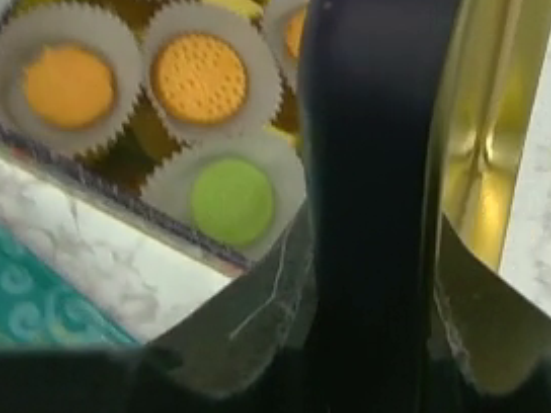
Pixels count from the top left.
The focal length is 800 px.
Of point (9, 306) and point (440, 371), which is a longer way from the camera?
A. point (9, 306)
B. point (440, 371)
A
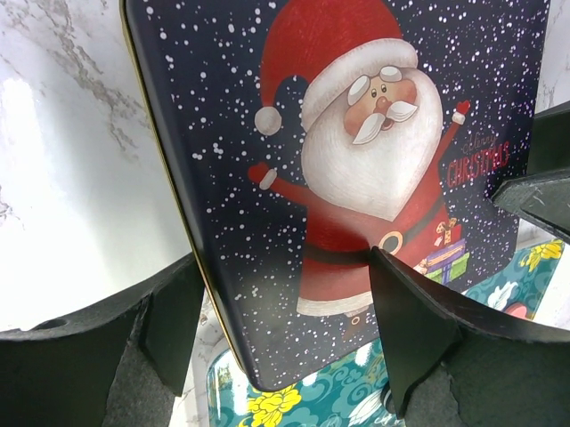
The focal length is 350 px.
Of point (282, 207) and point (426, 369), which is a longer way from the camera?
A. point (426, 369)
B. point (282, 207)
B
